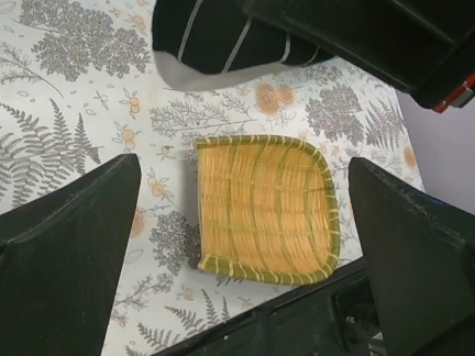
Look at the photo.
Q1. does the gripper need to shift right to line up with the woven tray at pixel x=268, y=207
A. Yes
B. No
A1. A. Yes

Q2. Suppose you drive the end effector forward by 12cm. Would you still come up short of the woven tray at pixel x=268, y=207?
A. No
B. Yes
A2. B. Yes

